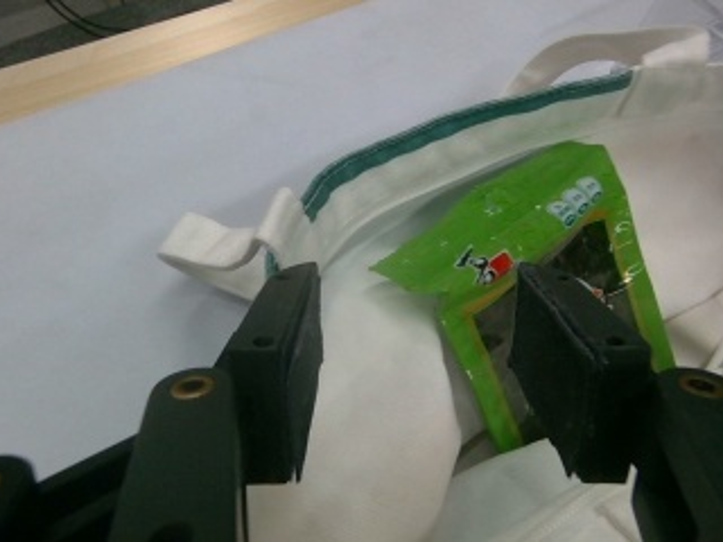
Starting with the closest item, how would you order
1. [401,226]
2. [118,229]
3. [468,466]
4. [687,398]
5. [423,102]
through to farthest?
[687,398], [468,466], [401,226], [118,229], [423,102]

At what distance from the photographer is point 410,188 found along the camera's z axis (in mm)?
200

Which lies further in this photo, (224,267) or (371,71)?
(371,71)

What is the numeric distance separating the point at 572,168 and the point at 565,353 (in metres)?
0.147

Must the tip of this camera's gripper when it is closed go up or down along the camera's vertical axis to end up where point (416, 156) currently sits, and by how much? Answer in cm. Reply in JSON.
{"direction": "up", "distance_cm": 5.3}

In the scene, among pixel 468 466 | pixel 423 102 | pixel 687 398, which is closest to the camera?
pixel 687 398

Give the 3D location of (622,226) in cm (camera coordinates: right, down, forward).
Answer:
(11.1, -1.9, 20.7)

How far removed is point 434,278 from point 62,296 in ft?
0.616

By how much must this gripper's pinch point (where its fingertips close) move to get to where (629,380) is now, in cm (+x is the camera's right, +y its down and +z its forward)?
(2.7, 0.8, -4.3)

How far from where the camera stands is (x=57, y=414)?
0.216 m

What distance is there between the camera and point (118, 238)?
0.260 metres

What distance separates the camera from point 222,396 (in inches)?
2.68

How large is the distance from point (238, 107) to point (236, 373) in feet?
0.895

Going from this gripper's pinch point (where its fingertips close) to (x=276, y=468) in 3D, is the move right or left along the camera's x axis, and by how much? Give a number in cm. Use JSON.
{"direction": "left", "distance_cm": 2.5}

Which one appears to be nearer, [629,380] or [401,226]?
[629,380]

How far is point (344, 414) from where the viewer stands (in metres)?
0.160

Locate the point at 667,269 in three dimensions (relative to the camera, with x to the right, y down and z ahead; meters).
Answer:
(0.152, -0.001, 0.240)

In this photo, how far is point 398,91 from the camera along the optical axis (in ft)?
1.099

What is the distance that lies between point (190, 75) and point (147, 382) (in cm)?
20.3

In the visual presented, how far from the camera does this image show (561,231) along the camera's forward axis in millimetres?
184

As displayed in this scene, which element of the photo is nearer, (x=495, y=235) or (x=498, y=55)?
(x=495, y=235)

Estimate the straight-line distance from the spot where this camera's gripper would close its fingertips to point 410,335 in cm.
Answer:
6.2

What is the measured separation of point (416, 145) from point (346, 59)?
0.186 metres

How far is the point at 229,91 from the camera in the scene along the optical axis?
0.318 meters

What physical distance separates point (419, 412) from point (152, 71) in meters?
0.310

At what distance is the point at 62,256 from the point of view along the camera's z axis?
0.251 metres

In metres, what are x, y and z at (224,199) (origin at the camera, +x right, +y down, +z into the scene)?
(-0.077, -0.040, 0.278)
